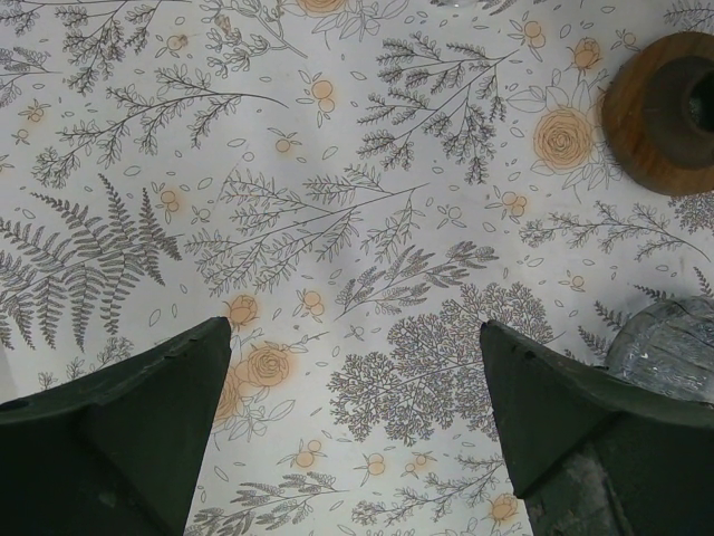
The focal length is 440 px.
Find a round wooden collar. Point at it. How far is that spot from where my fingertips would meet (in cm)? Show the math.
Where the fingertips would meet: pixel (353, 328), depth ≈ 14.9 cm
Round wooden collar: pixel (658, 108), depth ≈ 26.2 cm
Forward = object depth − fingertip depth = 26.2 − 14.9 = 11.3 cm
Right of the fingertips ≈ 18.5 cm
Down from the fingertips ≈ -11.9 cm
Straight-line distance = √(forward² + right² + down²) = √(11.3² + 18.5² + (-11.9)²) = 24.7 cm
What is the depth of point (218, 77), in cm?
26.7
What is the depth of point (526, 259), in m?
0.28
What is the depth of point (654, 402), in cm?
7.9
